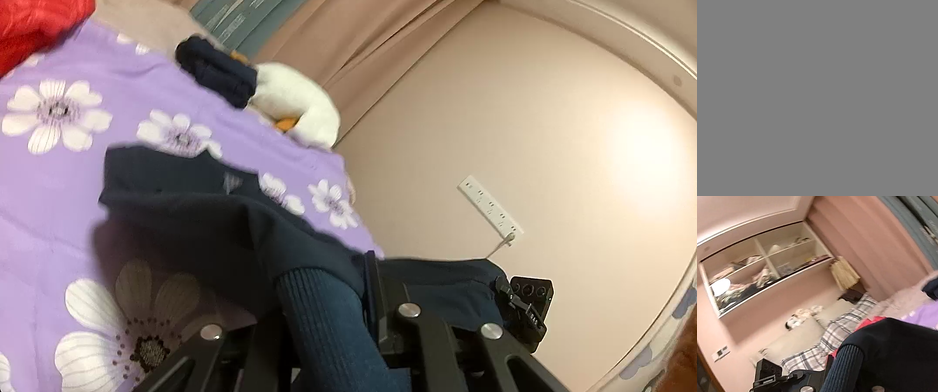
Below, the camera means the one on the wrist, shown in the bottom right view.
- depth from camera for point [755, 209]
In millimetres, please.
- Approximately 1726 mm.
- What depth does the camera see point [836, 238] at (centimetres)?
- Approximately 212 cm.
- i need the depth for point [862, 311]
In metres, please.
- Approximately 1.61 m.
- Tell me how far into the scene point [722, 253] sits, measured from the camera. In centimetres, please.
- Approximately 181 cm.
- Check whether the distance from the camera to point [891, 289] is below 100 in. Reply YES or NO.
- YES.
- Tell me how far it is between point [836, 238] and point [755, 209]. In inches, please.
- Approximately 46 in.
